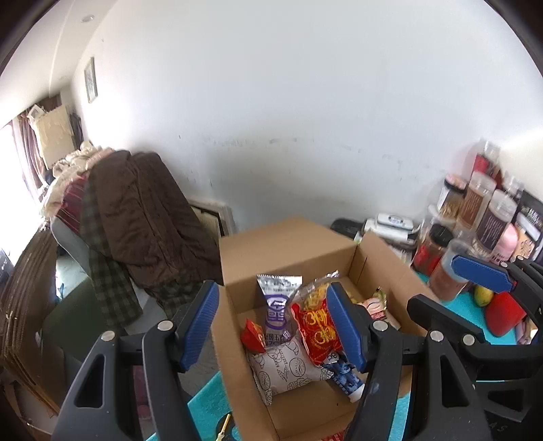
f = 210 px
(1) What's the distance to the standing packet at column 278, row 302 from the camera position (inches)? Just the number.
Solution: 11.1
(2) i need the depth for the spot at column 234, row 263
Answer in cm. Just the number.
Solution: 35.1
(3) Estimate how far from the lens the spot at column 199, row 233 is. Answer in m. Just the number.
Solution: 0.754
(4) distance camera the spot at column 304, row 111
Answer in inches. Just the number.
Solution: 17.9
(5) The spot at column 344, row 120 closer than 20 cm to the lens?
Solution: No.
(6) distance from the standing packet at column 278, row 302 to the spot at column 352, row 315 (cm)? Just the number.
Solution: 21.0
